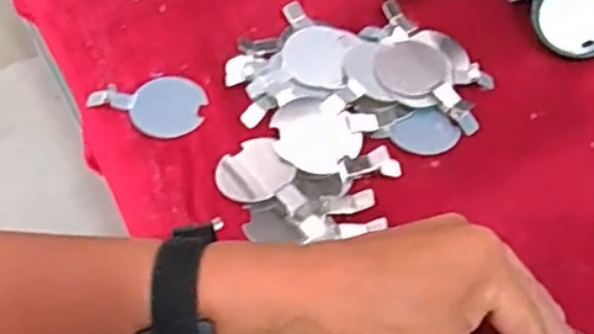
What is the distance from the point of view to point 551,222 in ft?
1.51

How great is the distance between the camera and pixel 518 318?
339 mm

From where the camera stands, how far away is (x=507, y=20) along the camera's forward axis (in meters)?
0.56

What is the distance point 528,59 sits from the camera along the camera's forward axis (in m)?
0.54

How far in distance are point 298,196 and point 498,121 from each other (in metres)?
0.16

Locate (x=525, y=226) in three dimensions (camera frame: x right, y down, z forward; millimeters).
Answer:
(149, 38, 459)

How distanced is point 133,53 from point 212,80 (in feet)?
0.22

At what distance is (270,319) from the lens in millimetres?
319

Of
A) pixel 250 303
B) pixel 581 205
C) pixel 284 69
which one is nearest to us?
pixel 250 303

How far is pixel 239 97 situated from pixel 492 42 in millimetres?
203

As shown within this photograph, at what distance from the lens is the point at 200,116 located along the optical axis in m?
0.52

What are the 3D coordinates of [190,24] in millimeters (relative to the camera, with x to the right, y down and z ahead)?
(-83, -112, 562)

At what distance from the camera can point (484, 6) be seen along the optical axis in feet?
1.88

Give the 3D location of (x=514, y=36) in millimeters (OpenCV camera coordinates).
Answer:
(174, -104, 554)

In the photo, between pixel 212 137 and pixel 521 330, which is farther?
pixel 212 137

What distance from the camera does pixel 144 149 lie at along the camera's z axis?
0.50m

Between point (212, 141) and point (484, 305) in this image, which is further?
point (212, 141)

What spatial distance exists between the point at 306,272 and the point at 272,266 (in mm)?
16

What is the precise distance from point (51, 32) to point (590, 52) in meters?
0.42

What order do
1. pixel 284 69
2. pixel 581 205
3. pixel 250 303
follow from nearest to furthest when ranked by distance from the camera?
1. pixel 250 303
2. pixel 581 205
3. pixel 284 69

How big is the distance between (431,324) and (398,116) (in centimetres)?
21.4

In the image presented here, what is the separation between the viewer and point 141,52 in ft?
1.80

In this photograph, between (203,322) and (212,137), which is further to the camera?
(212,137)
